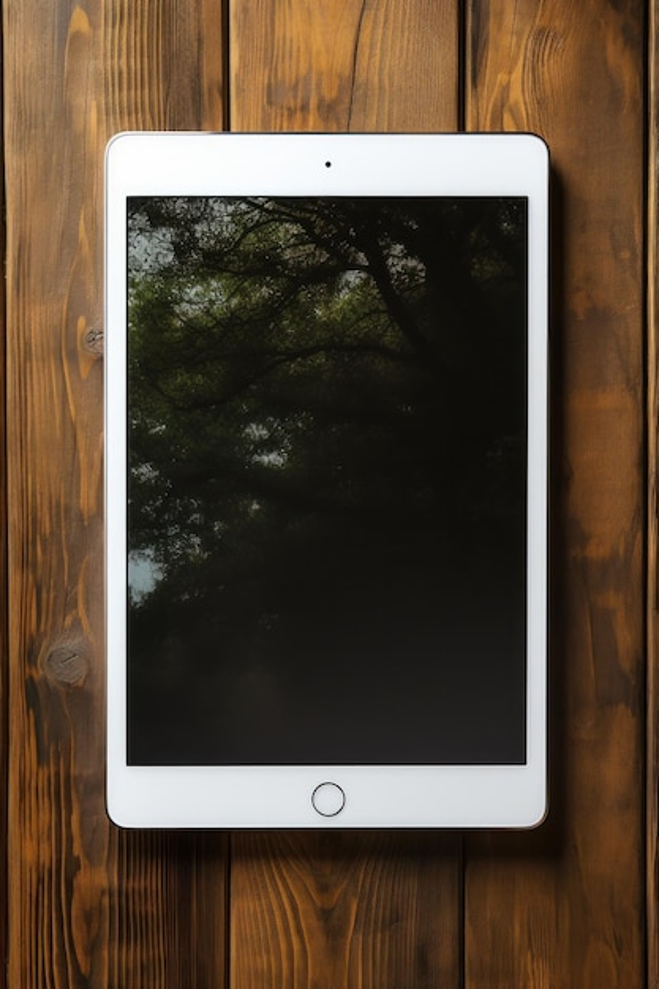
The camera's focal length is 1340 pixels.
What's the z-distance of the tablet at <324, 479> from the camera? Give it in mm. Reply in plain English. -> The tablet at <324, 479> sits 393 millimeters from the camera.
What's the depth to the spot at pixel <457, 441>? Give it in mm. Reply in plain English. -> The estimated depth of the spot at pixel <457, 441> from the camera is 392 millimeters.
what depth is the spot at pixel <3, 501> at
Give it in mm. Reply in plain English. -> From where the picture was taken, the spot at pixel <3, 501> is about 408 millimeters away.
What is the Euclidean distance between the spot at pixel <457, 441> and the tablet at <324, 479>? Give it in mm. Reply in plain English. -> The distance separating the spot at pixel <457, 441> and the tablet at <324, 479> is roughly 41 millimeters.
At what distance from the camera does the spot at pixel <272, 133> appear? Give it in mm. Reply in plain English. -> Measured from the camera, the spot at pixel <272, 133> is 395 millimeters away.
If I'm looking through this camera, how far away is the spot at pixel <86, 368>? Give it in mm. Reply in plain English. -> The distance from the camera to the spot at pixel <86, 368> is 406 millimeters.
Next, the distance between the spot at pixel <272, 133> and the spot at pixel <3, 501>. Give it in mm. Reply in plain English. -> The segment joining the spot at pixel <272, 133> and the spot at pixel <3, 501> has a length of 137 millimeters.
